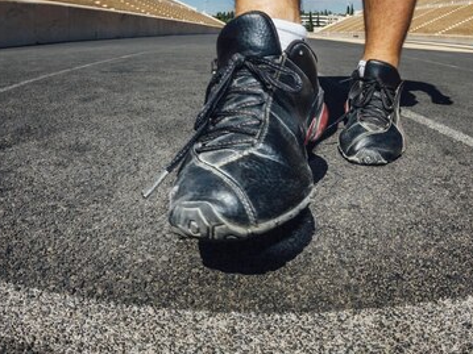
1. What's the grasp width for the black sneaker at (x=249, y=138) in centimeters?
It's about 9.7 cm across.
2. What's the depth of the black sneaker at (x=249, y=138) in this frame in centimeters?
41.4 cm, roughly.
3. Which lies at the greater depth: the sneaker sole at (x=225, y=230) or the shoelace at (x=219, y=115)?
The shoelace is the more distant one.
